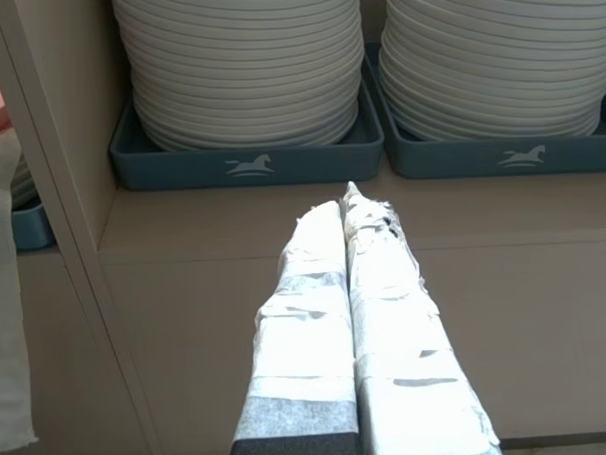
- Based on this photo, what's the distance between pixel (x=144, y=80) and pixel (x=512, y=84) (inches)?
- Close to 13.2 in.
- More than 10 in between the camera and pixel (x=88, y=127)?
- Yes
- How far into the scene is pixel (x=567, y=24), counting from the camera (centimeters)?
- It's about 47.2 cm away.
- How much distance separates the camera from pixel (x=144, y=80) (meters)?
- That's 0.513 m.
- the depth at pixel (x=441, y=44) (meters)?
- It's 0.509 m away.
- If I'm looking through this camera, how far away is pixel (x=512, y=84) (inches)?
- Approximately 19.8 in.
